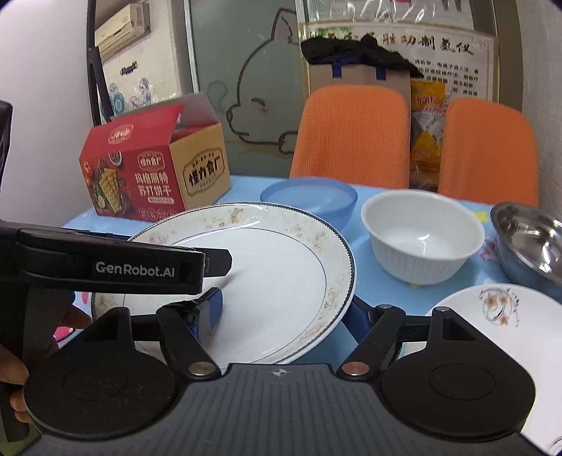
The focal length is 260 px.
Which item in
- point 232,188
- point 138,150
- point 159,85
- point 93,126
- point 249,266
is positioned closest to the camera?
point 249,266

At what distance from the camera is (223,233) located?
19.8cm

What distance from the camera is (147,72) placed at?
1.470 meters

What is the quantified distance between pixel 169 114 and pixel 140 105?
6.050ft

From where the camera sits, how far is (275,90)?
4.073 feet

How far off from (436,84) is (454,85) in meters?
0.092

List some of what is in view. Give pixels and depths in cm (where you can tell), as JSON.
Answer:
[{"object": "small flowered plate", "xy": [498, 333]}, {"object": "blue plastic bowl", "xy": [309, 200], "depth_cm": 31.2}, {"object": "white ribbed bowl", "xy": [421, 239], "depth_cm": 23.8}, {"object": "steel bowl", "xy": [530, 242]}]

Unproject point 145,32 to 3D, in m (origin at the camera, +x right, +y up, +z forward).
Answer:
(-0.955, 1.392, 1.272)

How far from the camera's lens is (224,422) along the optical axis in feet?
0.126

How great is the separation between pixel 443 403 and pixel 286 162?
1454 mm

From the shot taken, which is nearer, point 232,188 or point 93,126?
point 232,188

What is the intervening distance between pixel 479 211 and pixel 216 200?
377 mm

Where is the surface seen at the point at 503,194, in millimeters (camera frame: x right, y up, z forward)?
(664, 104, 569)

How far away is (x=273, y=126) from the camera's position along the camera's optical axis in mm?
1353

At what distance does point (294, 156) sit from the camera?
2.695ft

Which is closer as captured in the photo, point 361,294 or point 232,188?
point 361,294

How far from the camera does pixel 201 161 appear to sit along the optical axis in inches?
12.90

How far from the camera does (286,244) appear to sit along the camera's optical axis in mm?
178
